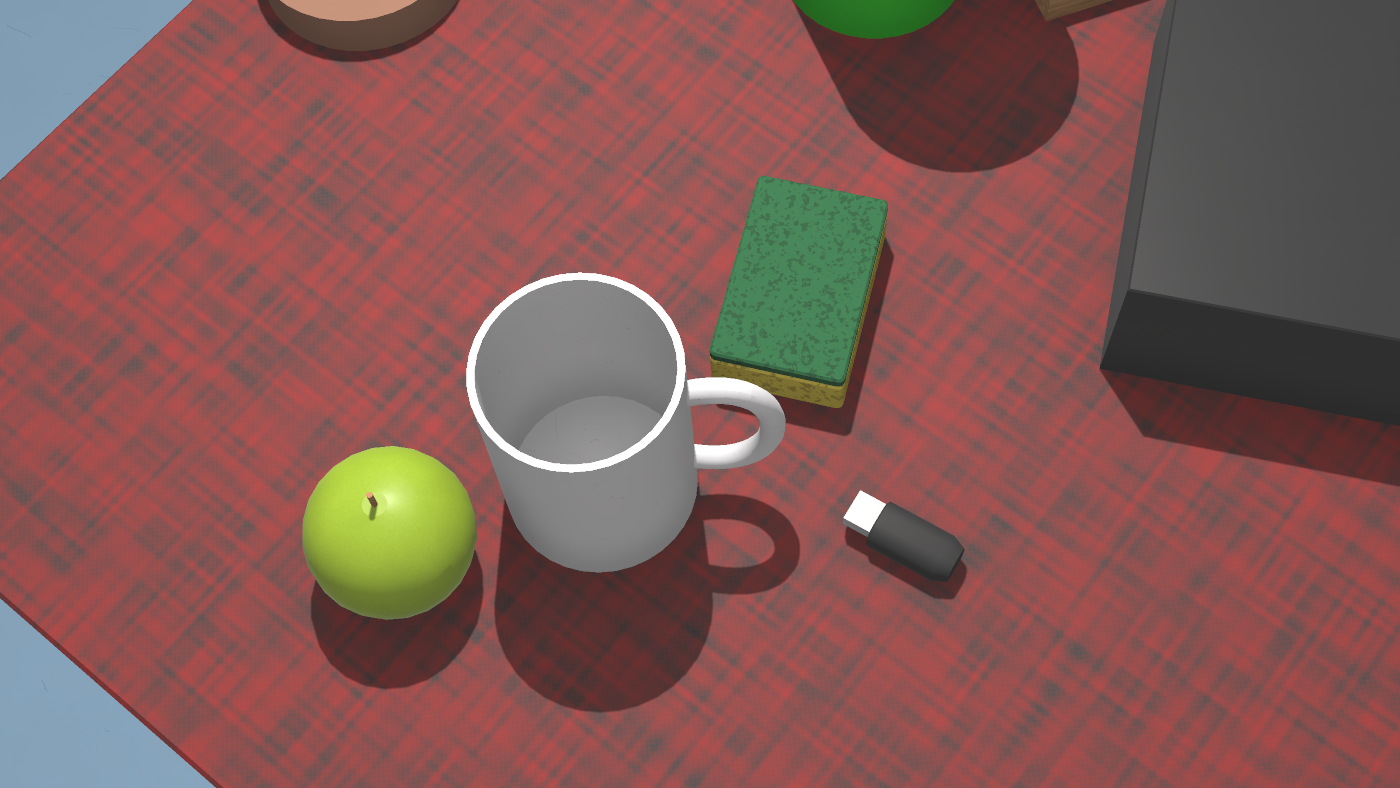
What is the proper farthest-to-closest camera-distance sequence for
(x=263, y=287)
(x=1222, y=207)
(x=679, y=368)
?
(x=263, y=287) > (x=1222, y=207) > (x=679, y=368)

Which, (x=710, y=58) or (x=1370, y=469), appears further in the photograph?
(x=710, y=58)

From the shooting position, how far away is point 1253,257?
2.473 feet

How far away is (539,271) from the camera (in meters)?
0.848

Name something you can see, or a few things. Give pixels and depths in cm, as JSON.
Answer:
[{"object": "plug", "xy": [905, 537], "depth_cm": 77.2}, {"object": "mug", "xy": [594, 403], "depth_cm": 81.6}]

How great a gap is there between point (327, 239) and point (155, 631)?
0.623ft

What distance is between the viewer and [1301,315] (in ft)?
2.437

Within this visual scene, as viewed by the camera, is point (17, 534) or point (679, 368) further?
point (17, 534)

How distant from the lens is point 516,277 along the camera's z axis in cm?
84.7

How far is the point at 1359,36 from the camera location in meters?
0.794

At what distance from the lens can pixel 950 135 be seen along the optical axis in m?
0.868

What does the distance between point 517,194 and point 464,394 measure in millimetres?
100

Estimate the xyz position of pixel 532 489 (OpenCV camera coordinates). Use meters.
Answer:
(-0.062, 0.036, 0.716)

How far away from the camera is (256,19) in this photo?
0.909 metres

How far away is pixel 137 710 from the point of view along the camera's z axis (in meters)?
0.773

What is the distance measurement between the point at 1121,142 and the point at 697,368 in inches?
8.64

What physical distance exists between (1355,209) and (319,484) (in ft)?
1.392

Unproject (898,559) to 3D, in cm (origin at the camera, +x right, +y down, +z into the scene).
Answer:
(8.0, 6.7, 77.6)
